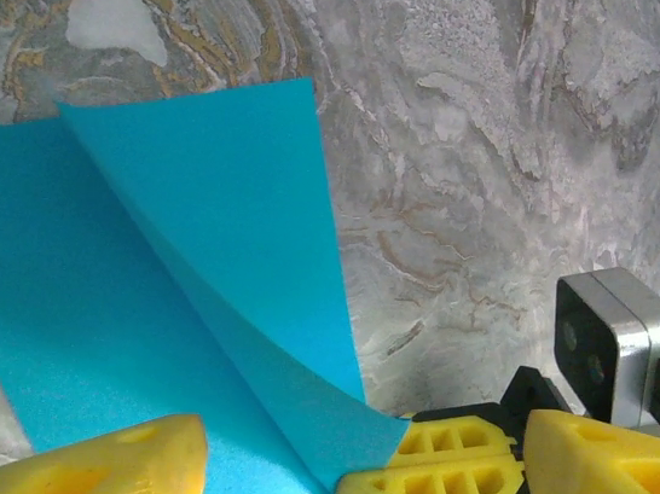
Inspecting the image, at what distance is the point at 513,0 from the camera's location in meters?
0.22

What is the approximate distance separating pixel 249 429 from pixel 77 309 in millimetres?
65

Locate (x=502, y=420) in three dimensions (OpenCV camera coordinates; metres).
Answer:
(0.067, 0.067, 0.177)

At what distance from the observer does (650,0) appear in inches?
13.87

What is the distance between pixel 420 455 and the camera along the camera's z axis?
0.17m

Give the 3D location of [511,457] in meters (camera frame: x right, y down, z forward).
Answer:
(0.064, 0.074, 0.161)

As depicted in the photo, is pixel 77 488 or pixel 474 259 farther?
pixel 474 259

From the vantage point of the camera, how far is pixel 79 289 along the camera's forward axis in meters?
0.11

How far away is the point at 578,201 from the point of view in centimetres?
30.7

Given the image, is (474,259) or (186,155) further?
(474,259)

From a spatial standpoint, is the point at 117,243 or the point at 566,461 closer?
the point at 566,461

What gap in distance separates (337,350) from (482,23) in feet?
0.50

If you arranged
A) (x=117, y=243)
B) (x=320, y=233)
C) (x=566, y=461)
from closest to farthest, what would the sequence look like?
(x=566, y=461)
(x=117, y=243)
(x=320, y=233)

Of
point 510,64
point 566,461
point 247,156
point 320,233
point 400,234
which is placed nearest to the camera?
point 566,461

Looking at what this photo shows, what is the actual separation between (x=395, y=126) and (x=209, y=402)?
114mm

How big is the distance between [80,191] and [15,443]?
58mm

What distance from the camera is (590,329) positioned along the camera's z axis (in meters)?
0.15

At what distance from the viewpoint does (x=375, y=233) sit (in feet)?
0.58

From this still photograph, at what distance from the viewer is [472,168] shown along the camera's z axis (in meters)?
0.21

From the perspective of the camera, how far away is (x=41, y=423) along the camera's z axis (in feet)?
0.36

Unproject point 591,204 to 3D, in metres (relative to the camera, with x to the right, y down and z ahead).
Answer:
(0.184, -0.030, 0.324)

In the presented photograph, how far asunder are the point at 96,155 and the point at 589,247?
0.33 meters

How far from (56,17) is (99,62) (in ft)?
0.04
